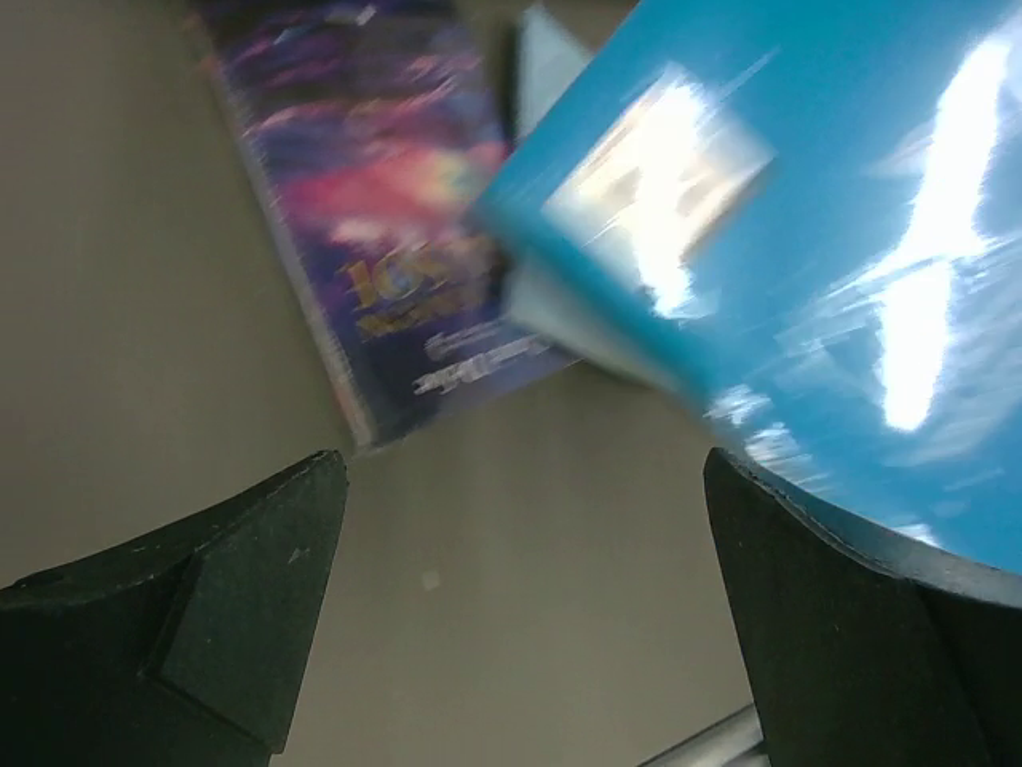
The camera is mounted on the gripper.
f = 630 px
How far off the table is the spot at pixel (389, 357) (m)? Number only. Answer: 0.017
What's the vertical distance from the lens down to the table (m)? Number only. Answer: 0.263
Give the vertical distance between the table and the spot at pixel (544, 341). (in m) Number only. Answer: 0.018
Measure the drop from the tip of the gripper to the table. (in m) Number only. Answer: 0.147
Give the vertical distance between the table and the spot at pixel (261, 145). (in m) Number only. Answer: 0.015
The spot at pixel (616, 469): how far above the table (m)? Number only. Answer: 0.000
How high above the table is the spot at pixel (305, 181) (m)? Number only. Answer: 0.016
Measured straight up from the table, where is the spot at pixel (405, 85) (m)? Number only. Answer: 0.018
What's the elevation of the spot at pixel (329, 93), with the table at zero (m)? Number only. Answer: 0.017
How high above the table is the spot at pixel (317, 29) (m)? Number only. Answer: 0.017
